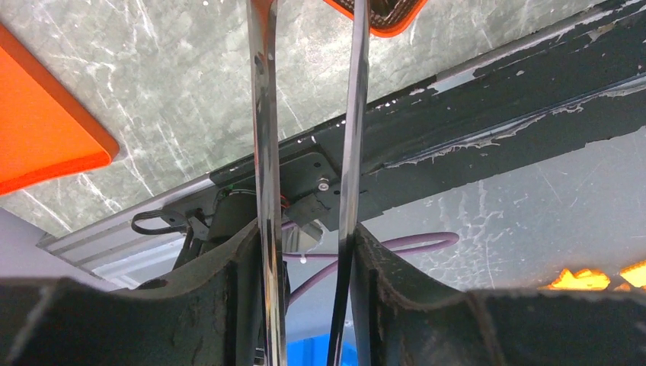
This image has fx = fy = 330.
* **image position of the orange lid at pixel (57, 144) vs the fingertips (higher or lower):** Higher.
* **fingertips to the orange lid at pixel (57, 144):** 286 millimetres.
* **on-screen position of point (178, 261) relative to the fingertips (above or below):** Below.
